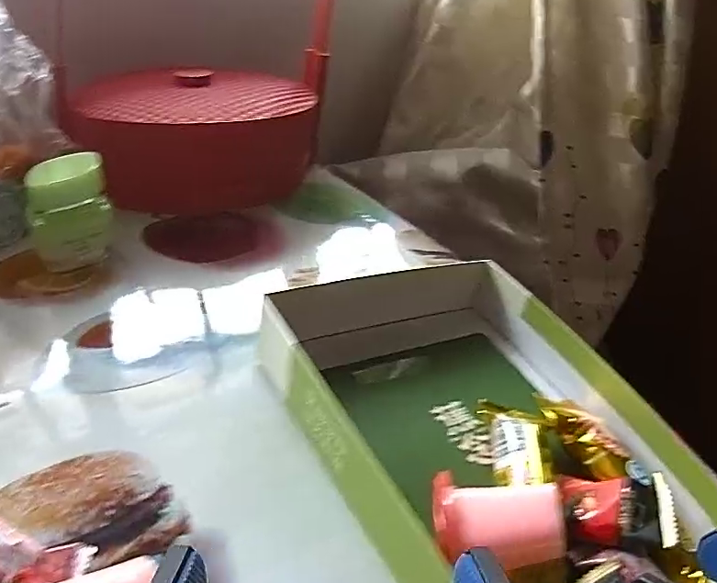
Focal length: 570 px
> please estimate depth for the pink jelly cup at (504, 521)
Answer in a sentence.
The camera is separated from the pink jelly cup at (504, 521) by 17.0cm.
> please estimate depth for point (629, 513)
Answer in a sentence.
The camera is separated from point (629, 513) by 19.2cm.
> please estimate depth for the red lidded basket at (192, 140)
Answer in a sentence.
The camera is separated from the red lidded basket at (192, 140) by 37.9cm.
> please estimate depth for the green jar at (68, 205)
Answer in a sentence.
The camera is separated from the green jar at (68, 205) by 30.8cm.
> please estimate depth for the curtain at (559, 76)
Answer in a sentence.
The camera is separated from the curtain at (559, 76) by 60.8cm.
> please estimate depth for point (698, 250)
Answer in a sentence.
The camera is separated from point (698, 250) by 83.3cm.
